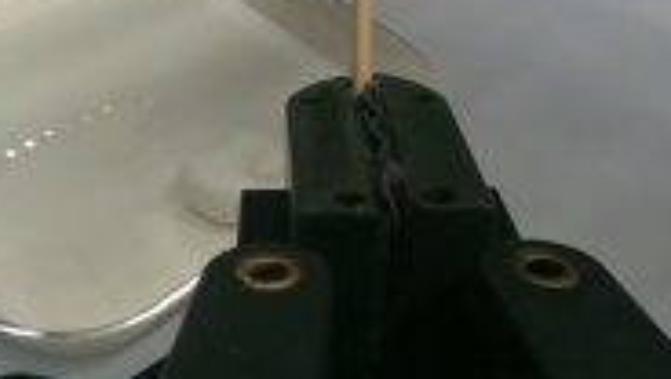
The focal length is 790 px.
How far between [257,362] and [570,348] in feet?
0.081

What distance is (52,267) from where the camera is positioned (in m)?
0.194

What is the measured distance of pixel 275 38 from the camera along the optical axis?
26.9cm

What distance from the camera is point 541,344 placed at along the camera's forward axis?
0.214ft

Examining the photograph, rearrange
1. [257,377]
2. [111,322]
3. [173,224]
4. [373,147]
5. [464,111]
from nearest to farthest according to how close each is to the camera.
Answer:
[257,377]
[373,147]
[111,322]
[173,224]
[464,111]

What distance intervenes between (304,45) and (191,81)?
0.043 meters

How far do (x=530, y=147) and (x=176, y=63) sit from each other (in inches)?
4.58

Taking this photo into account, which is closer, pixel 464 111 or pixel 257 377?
pixel 257 377

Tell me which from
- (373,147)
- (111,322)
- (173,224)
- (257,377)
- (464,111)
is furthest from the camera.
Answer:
(464,111)

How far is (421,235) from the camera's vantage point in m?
0.078

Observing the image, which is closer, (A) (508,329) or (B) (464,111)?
(A) (508,329)

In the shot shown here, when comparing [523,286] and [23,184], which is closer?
[523,286]

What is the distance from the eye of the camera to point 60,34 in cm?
25.5

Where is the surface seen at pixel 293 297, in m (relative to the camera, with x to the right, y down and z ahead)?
(-0.004, 0.009, 0.069)

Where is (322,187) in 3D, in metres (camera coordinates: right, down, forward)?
(-0.001, 0.000, 0.082)

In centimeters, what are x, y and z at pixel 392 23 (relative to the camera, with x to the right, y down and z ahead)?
(2.0, -6.1, 29.0)

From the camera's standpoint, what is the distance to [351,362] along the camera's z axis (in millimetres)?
80

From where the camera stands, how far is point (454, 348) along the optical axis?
8.0 centimetres

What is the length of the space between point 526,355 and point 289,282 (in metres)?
0.021

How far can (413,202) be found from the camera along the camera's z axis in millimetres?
78

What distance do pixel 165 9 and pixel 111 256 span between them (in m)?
0.110

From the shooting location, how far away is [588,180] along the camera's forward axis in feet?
0.812

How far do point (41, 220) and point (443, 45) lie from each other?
154 mm
